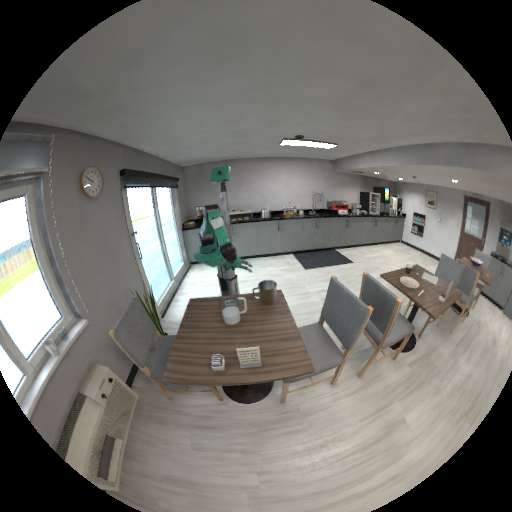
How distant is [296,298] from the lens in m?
2.40

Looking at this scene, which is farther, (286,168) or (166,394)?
(286,168)

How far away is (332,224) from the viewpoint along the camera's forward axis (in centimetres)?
376.9

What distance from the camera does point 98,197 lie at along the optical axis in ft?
3.35

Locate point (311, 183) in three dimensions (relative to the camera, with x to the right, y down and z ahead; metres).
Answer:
(1.441, -1.882, 3.953)

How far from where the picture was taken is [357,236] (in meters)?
3.96

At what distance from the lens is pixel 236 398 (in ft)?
3.49

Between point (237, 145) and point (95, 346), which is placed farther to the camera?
point (237, 145)

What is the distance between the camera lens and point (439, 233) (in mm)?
2623

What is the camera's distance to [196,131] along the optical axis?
1586mm

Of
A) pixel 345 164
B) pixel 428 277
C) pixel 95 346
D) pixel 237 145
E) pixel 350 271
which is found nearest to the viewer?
pixel 95 346

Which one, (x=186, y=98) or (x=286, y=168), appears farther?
(x=286, y=168)

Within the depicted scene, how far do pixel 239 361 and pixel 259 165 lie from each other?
13.183 feet

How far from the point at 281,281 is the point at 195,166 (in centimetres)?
330.2

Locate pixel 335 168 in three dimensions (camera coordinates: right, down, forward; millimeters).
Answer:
(2105, -2317, 3722)

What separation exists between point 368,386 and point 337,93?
8.261 ft

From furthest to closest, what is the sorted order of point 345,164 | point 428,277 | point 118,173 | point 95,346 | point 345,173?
point 345,173, point 345,164, point 118,173, point 428,277, point 95,346

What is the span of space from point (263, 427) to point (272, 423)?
7.7cm

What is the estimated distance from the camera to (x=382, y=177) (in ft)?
12.14

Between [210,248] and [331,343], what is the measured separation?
48.59 inches

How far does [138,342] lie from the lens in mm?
844

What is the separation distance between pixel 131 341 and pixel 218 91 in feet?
6.16

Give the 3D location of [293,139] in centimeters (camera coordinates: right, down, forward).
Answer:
(59.4, -184.7, 219.4)
